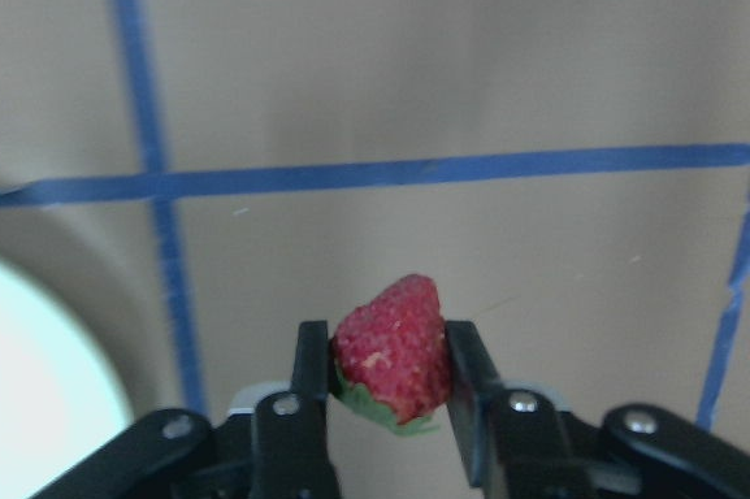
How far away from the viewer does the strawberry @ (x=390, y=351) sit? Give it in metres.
approximately 0.134 metres
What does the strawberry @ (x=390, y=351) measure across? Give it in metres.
approximately 0.026 metres
